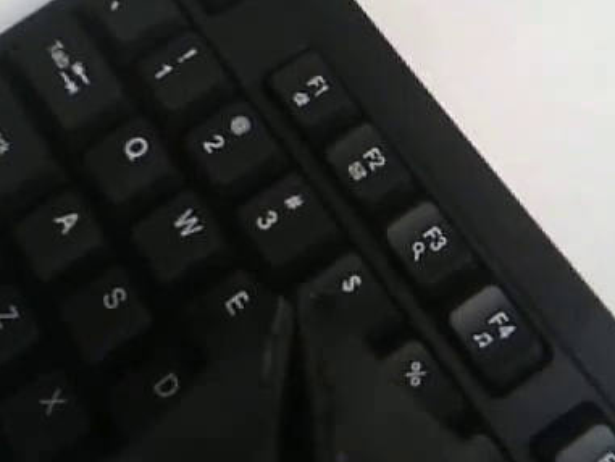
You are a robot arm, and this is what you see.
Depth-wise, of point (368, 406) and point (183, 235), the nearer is point (368, 406).
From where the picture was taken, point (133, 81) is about 161 mm away.
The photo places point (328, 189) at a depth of 155 mm.
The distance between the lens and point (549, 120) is 168 mm.
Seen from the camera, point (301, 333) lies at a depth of 102 mm.
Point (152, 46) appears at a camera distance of 162 mm.
